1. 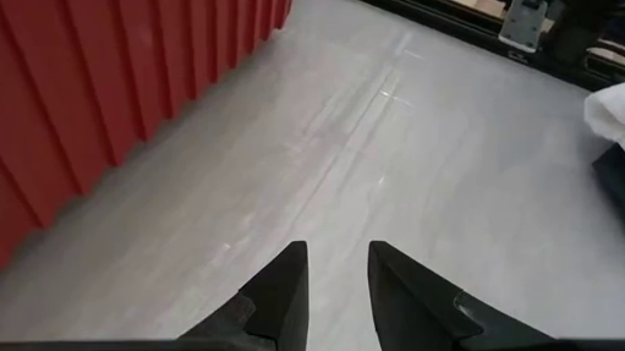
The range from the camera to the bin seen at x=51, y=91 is 189 millimeters.
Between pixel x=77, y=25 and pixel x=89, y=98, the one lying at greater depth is pixel x=89, y=98.
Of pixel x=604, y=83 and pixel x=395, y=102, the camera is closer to pixel x=395, y=102.
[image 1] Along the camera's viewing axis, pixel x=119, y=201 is 289 millimeters out.
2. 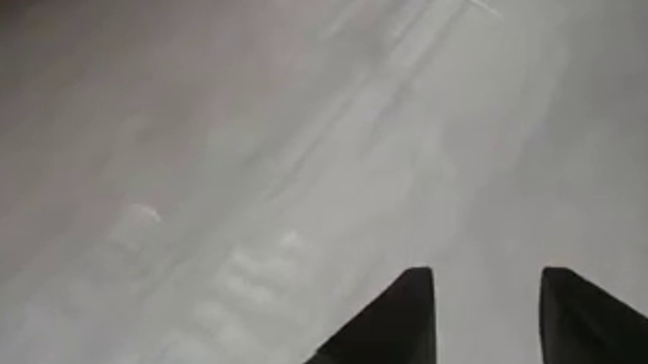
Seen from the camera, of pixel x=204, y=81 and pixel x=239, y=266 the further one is pixel x=204, y=81.
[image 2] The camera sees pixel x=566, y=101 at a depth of 423 millimeters.
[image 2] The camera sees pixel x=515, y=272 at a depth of 338 millimeters.
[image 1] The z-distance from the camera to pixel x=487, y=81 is 498 millimeters.
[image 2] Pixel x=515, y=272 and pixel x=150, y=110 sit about 202 millimeters from each other.
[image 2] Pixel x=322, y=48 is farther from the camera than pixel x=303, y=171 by 53 millimeters.
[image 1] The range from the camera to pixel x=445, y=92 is 465 millimeters.
